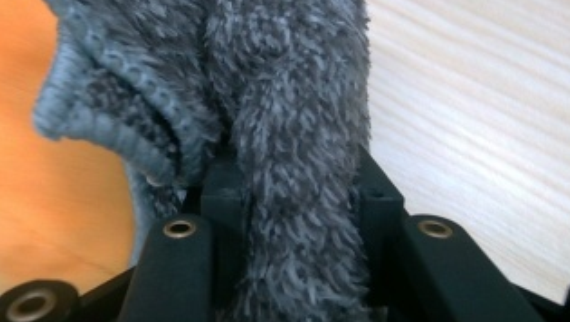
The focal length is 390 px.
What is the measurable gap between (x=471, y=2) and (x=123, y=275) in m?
0.224

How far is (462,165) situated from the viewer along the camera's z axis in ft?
0.622

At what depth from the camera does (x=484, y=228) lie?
180mm

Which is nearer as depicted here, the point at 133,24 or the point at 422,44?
the point at 133,24

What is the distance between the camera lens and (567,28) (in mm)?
218

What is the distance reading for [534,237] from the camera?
7.15 inches

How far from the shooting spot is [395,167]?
7.30 inches

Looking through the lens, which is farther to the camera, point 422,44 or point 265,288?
point 422,44

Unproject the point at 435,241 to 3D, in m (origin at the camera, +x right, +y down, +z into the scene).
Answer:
(0.026, 0.014, 0.072)

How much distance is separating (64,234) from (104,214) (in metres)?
0.019

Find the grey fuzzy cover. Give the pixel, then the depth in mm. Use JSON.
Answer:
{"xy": [285, 40], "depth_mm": 87}

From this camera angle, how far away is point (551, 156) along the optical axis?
0.195 metres

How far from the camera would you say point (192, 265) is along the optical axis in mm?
63

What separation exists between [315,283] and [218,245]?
20 mm

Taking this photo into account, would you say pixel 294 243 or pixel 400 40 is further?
pixel 400 40

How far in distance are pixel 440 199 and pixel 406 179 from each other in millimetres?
17

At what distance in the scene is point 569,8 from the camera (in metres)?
0.222

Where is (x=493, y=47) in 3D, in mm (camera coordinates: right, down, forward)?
(107, -59, 211)
